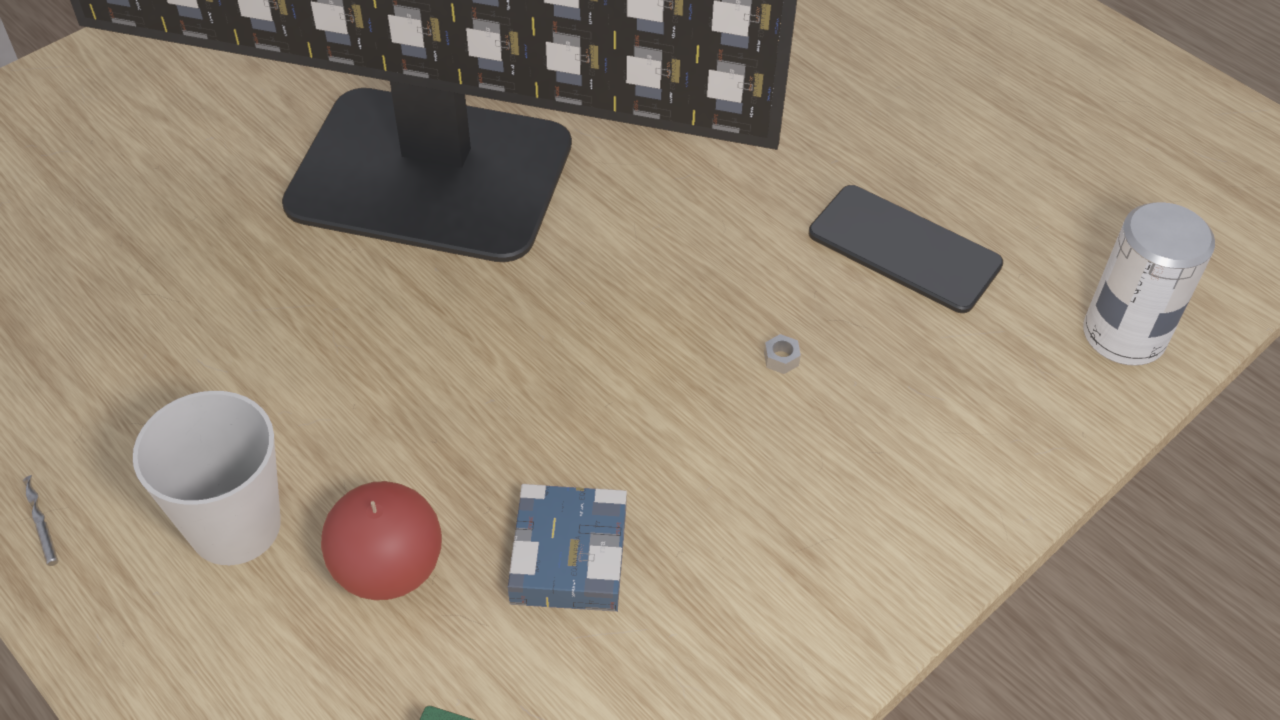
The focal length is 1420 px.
<question>Is the spot at column 262, row 102 less than 70 inches out from the lens? Format: JSON</question>
<answer>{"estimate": true}</answer>
<question>Is the nut at column 782, row 346 less than 57 inches out from the lens? Format: JSON</question>
<answer>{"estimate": true}</answer>
<question>Is the box at column 568, row 548 less than 20 inches out from the lens? Format: JSON</question>
<answer>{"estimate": false}</answer>
<question>Is the cup at column 211, row 465 less than 50 inches out from the lens? Format: JSON</question>
<answer>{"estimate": true}</answer>
